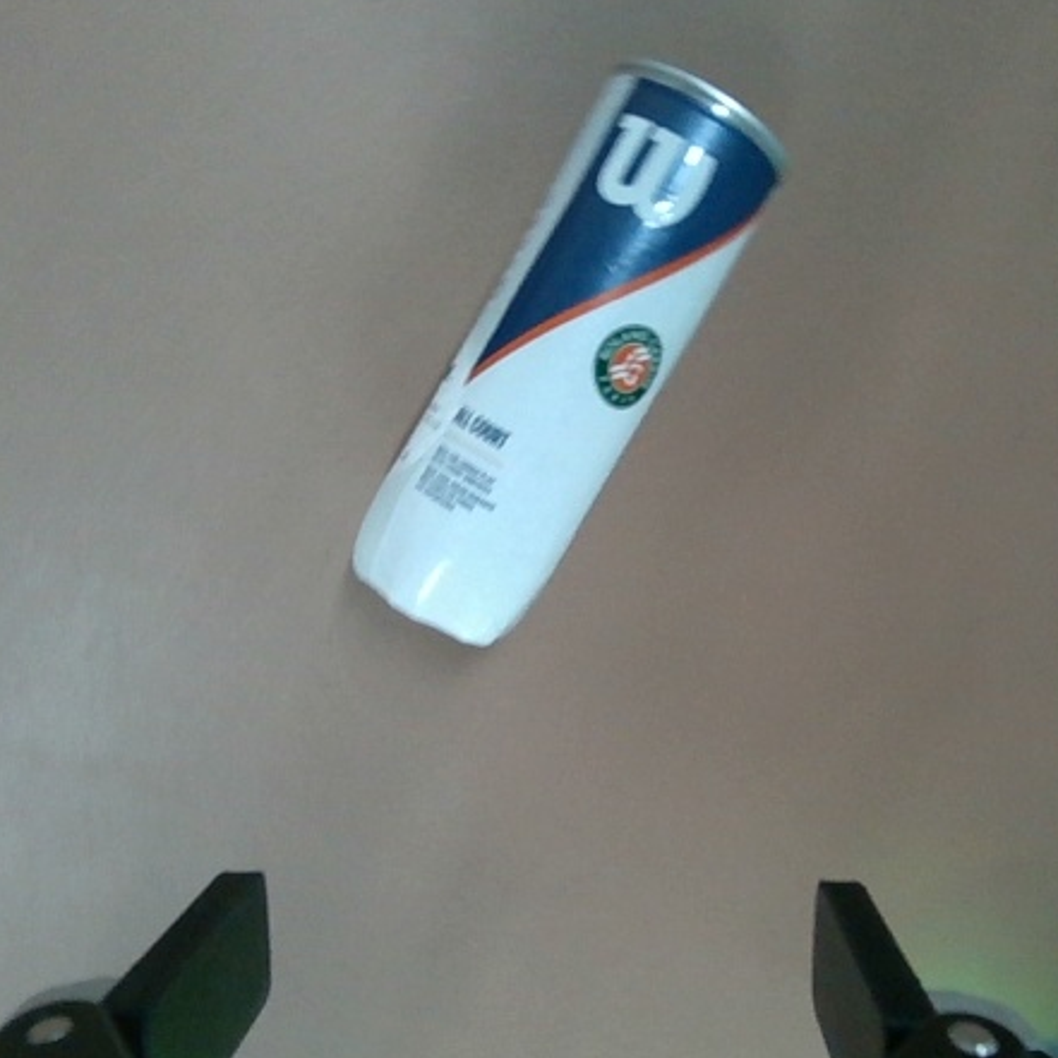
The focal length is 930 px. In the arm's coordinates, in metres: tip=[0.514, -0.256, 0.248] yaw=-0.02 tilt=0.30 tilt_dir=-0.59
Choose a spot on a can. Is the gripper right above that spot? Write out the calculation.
Can: at (665, 183)
Spot straight below the gripper: (440, 629)
Offset right in the image ≈ 0.084 m
Offset up in the image ≈ 0.153 m
Image right, in the arm's axes = (cos(yaw), sin(yaw)) = (cos(-0.02), sin(-0.02)) = (1.000, -0.020)
Image up, in the arm's axes = (-sin(yaw), cos(yaw)) = (0.020, 1.000)
Move = offset right · image right + offset up · image up = 0.084 · (1.000, -0.020) + 0.153 · (0.020, 1.000) = (0.087, 0.151) m
New position = tip + move = (0.514, -0.256) + (0.087, 0.151) = (0.601, -0.105) m
Distance to move = √(0.087² + 0.151²) = 0.174 m
Lined up (within 0.02 m)? 0.174 ≥ 0.02, so no
